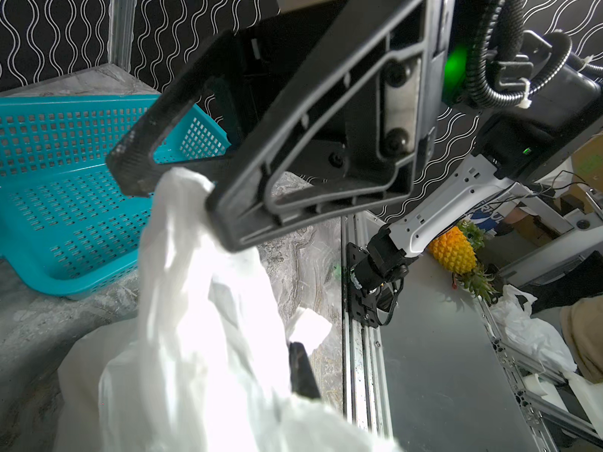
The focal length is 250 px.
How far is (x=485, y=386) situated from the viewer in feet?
2.042

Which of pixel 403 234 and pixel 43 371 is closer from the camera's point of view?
pixel 43 371

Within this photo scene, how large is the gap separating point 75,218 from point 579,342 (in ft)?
4.541

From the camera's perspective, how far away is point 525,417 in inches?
24.89

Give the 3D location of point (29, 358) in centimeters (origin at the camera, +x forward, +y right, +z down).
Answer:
(25.3, -27.8, 12.7)

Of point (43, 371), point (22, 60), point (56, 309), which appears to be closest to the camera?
point (43, 371)

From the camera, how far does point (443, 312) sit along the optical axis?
2.353 ft

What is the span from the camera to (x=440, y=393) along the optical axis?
20.95 inches

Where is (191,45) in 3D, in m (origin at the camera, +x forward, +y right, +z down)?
(0.617, -0.282, -0.433)

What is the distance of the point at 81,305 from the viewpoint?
30.0cm

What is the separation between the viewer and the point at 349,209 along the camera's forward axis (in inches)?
3.44

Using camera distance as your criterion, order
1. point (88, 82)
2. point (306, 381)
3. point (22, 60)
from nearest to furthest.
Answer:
point (306, 381), point (22, 60), point (88, 82)

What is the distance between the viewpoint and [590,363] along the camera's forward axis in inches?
33.43

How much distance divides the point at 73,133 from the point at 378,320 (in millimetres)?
615

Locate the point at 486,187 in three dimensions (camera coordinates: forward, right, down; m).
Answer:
(0.394, 0.281, -0.057)

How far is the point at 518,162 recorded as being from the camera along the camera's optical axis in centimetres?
35.5

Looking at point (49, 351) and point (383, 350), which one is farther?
point (383, 350)

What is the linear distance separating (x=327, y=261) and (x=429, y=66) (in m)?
0.527

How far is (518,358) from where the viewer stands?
77.5cm

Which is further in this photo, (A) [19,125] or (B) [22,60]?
(B) [22,60]

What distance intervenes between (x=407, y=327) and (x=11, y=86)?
925mm

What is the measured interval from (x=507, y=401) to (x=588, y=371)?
1.536ft

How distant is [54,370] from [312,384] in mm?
329
